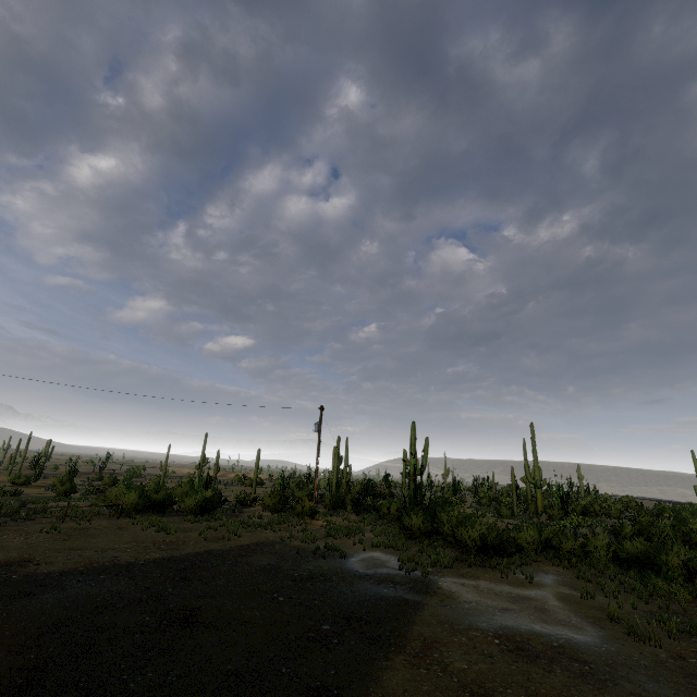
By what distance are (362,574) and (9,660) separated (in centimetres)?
986

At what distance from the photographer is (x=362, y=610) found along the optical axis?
370 inches

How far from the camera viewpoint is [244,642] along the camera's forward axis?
23.3 feet

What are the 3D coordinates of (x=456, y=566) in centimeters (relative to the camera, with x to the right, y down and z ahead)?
(472, 950, 1516)

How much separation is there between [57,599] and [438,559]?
13.8m

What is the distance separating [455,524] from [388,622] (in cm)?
981

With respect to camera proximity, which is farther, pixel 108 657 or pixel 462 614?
pixel 462 614

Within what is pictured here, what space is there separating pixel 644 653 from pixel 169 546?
636 inches

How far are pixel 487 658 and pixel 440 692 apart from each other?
189cm

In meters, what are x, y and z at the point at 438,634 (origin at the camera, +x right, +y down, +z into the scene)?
(2.13, 6.77, 8.26)

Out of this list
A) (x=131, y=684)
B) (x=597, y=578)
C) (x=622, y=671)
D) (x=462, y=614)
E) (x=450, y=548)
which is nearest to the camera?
(x=131, y=684)

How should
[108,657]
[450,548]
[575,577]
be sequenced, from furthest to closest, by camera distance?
[450,548] > [575,577] > [108,657]

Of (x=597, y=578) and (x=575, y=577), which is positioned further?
(x=575, y=577)

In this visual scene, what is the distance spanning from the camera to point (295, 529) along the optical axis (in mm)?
21000

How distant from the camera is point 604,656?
25.5ft

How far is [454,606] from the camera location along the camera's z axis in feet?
33.9

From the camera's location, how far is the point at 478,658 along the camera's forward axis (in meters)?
7.29

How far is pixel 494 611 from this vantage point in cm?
1016

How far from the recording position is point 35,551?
39.5ft

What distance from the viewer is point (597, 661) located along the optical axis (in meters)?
7.47

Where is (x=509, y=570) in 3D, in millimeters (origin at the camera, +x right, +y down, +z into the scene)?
(6993, 9648, 15172)

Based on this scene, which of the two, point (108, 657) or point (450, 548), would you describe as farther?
point (450, 548)

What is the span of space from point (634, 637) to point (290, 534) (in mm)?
14047
